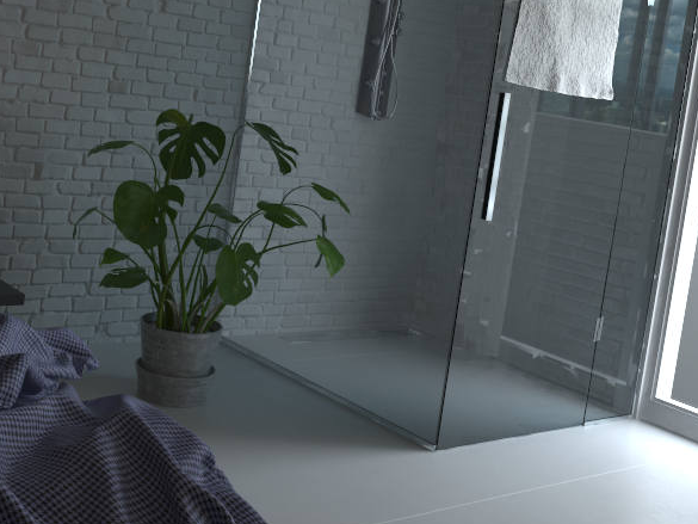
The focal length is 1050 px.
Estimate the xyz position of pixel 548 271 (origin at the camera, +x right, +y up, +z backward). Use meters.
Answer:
(0.74, -0.03, -4.01)

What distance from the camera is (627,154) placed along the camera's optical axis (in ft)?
13.7

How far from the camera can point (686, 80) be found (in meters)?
4.33

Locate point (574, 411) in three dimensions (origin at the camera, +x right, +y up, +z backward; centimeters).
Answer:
(88, -58, -431)

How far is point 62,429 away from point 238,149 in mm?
2936

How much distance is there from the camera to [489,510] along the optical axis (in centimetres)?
338

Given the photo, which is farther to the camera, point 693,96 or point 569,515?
point 693,96

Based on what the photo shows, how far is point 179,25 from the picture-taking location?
14.2 feet

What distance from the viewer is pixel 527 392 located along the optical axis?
4083mm

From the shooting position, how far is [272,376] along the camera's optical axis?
4.37m

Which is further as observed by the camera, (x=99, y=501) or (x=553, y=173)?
(x=553, y=173)

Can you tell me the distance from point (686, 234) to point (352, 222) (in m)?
1.41

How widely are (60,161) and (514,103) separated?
178 centimetres

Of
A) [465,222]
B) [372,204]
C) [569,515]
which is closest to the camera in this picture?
[569,515]

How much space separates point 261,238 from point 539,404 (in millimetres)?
1324

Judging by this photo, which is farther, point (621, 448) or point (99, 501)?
point (621, 448)

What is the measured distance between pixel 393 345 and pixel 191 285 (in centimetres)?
114

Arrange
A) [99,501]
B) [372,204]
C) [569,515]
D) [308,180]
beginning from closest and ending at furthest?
[99,501] < [569,515] < [372,204] < [308,180]

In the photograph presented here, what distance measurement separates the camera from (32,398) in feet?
7.10

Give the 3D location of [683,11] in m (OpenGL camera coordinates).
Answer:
(1.33, 1.00, -4.22)

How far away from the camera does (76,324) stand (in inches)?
171

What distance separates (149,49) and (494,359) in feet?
6.06

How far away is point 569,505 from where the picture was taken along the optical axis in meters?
3.52
